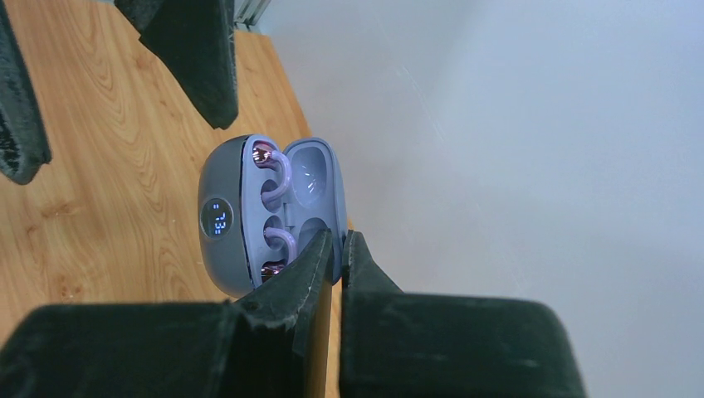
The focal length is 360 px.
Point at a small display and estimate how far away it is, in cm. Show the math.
Pixel: (216, 211)
Endpoints: (216, 198), (216, 238)
Span in the image = 238 - 198 = 40 px
Actual span ≈ 1.4 cm
Distance from the camera = focal length * actual span / span in the image = 360 * 1.4 / 40 = 12.6 cm
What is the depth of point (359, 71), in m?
0.614
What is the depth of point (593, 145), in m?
0.410
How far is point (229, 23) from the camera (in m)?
0.151
